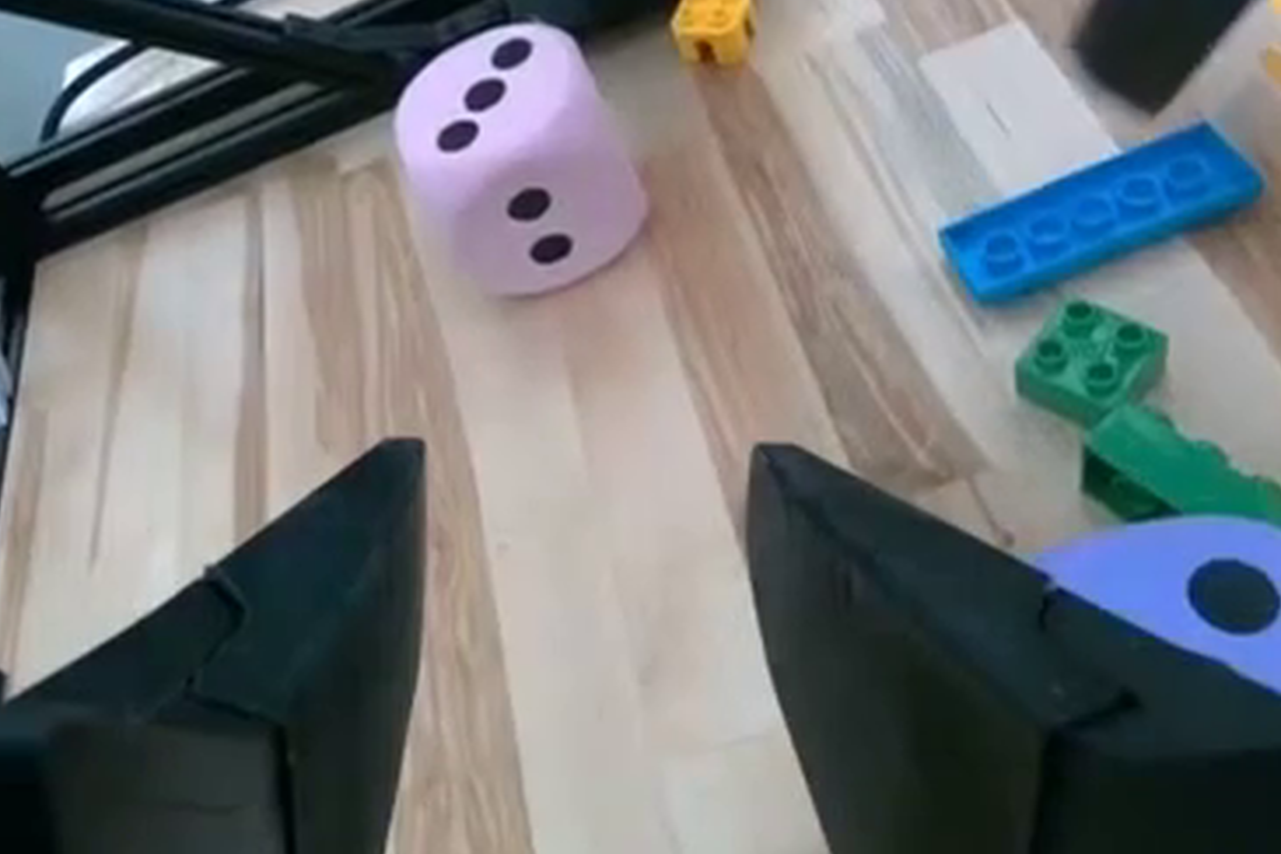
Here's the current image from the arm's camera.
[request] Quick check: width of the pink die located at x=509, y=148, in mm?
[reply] 80 mm
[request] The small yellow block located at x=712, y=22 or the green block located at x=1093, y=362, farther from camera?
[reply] The small yellow block
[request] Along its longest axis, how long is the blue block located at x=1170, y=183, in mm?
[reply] 98 mm
